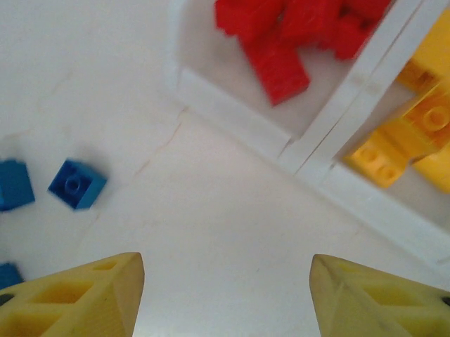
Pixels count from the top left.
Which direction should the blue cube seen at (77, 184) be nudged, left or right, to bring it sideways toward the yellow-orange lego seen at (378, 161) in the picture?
right
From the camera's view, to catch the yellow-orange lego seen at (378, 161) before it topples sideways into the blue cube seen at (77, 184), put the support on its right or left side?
left
